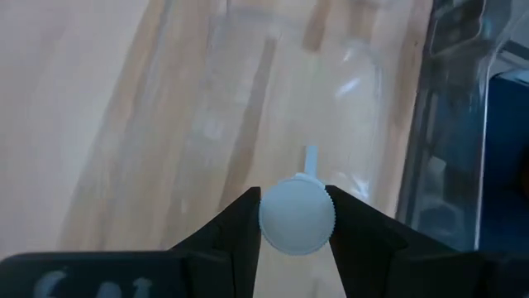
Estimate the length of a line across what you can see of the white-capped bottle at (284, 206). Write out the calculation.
True size ≈ 2.3 cm
Edge pixels: (259, 214), (328, 194)
Size in pixels = √((328 - 259)² + (214 - 194)²) = 72 px
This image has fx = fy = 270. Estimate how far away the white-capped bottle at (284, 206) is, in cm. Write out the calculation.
Distance from the camera = focal length · true size / size in pixels = 270 · 2.3 / 72 = 8.6 cm
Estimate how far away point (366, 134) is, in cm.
22.2
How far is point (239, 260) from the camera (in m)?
0.066
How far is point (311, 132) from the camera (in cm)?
21.1
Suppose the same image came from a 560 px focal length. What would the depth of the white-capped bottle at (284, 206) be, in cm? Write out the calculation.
Distance from the camera = focal length · true size / size in pixels = 560 · 2.3 / 72 = 17.9 cm
